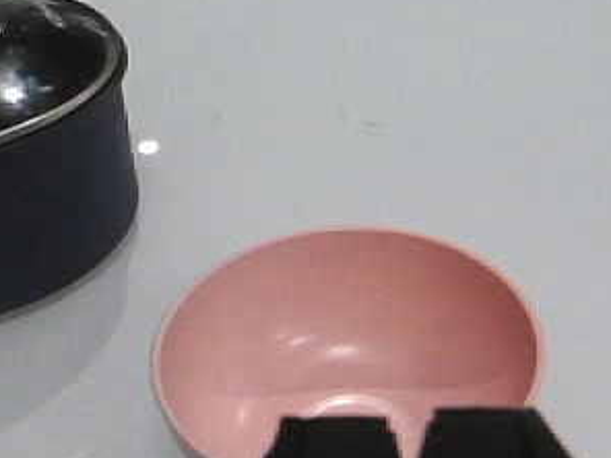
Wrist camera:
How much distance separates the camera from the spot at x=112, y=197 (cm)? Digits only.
48.3
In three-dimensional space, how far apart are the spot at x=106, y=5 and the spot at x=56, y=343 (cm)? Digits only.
36.7
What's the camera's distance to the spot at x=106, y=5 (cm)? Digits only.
74.7
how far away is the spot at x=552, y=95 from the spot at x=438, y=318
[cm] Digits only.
26.1
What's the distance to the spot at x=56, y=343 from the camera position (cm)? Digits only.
45.0
